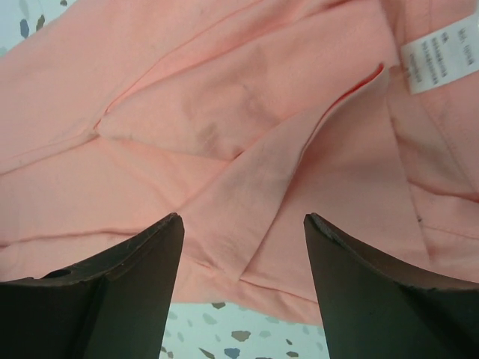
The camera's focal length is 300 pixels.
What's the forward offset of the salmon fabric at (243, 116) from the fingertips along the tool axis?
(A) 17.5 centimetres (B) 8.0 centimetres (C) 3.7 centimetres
B
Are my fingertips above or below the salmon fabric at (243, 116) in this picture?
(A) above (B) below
B
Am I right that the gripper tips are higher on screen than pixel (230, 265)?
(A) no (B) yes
B
